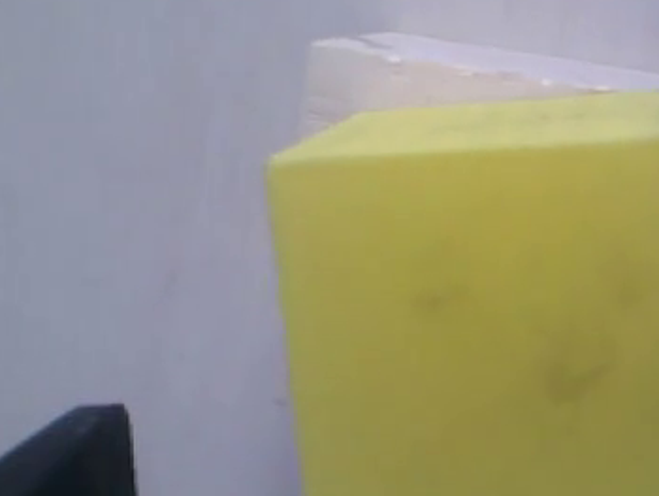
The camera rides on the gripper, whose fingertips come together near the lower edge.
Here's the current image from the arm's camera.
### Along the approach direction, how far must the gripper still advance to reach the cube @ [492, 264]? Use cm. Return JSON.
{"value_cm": 1.3}

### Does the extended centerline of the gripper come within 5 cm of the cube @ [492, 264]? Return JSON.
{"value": true}

